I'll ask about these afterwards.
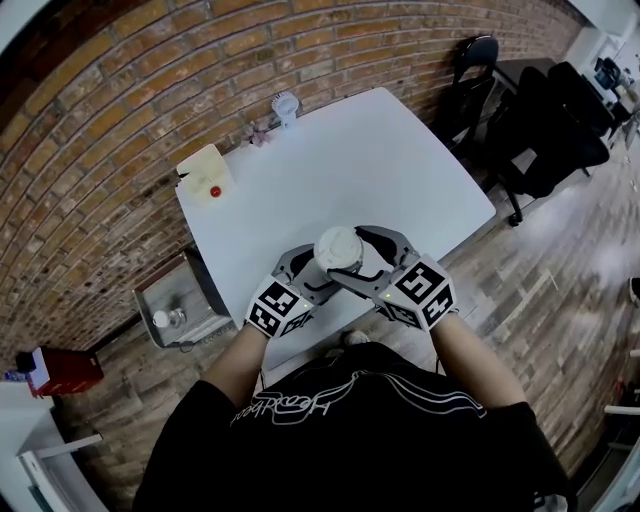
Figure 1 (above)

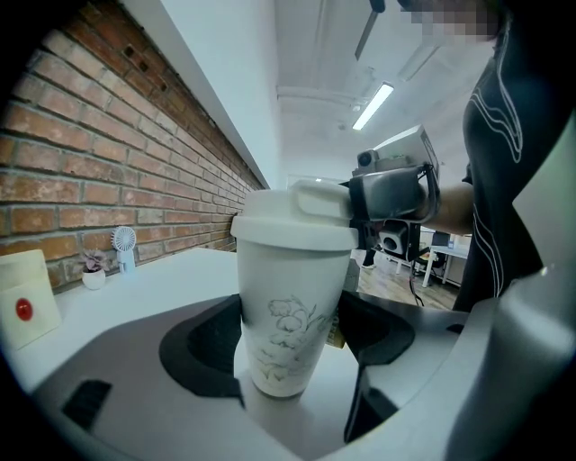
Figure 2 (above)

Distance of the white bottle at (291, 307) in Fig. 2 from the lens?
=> 0.06 m
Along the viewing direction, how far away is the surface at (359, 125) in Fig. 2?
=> 2.02 m
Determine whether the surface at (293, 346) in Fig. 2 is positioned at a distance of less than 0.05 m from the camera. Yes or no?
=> no
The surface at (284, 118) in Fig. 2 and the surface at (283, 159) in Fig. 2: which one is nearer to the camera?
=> the surface at (284, 118) in Fig. 2
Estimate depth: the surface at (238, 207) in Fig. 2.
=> 1.21 m
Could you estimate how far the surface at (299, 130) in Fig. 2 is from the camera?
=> 2.78 m
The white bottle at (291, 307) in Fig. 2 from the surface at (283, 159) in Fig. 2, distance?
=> 3.59 m
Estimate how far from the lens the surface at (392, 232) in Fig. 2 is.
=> 0.12 m
